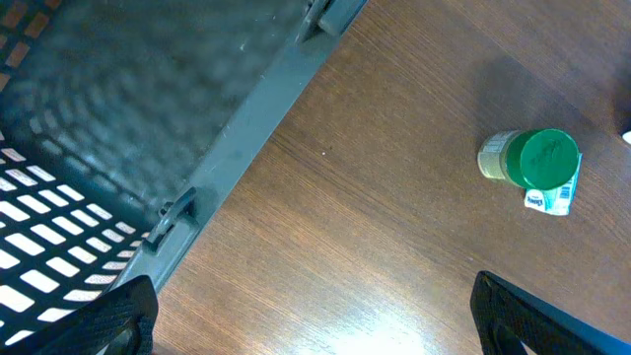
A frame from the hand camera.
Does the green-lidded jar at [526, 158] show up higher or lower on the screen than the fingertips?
Higher
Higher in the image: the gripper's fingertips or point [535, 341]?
The gripper's fingertips
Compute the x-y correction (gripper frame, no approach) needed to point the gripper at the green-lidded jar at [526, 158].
Right: 0.224 metres, down: 0.057 metres
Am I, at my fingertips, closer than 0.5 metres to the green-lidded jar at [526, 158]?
Yes
